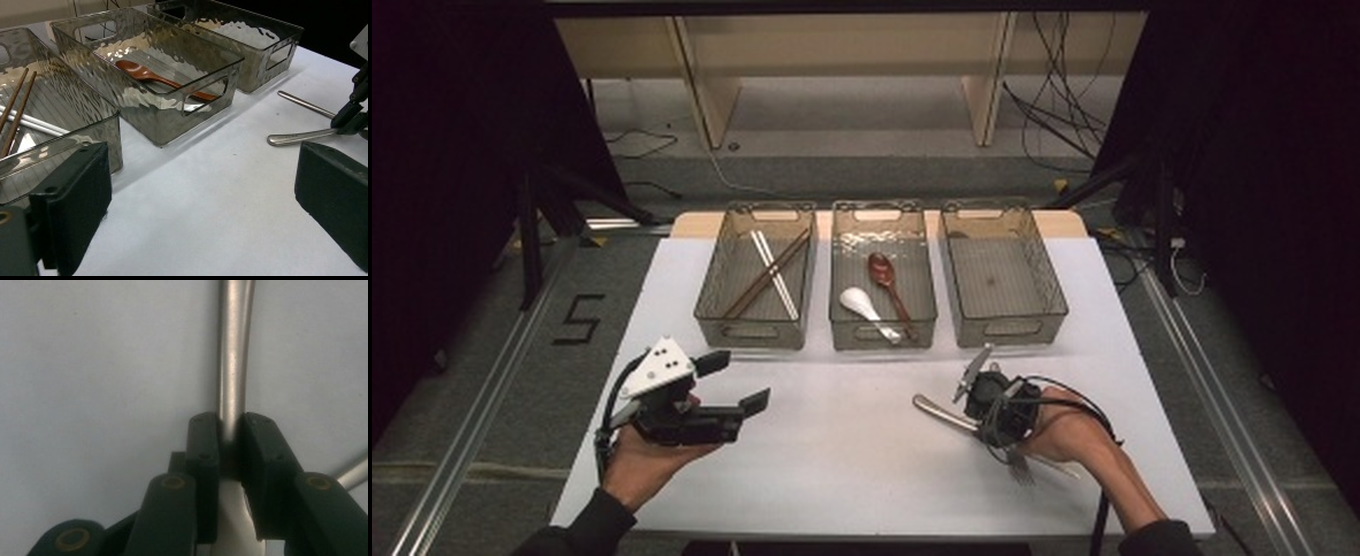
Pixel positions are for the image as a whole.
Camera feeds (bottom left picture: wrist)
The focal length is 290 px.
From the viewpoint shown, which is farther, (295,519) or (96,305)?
(96,305)

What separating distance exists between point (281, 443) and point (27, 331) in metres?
0.101

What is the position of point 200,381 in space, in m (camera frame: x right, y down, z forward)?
(0.007, -0.014, 0.114)

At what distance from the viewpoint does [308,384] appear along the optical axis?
0.115m

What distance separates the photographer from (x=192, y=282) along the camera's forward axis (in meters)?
0.111

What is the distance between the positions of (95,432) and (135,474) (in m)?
0.023

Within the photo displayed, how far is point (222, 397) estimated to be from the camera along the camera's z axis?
0.309 feet

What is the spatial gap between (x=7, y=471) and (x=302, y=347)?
0.126 m

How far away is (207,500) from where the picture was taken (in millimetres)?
69

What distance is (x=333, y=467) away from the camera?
0.387ft

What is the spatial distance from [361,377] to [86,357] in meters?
0.111

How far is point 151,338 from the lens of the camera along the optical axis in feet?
0.370

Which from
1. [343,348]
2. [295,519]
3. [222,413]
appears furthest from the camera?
[343,348]

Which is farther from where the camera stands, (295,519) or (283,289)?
(283,289)

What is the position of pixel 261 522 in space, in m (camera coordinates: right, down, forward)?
(0.019, 0.025, 0.070)

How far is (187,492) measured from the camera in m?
0.063

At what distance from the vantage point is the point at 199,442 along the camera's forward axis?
7.9 centimetres
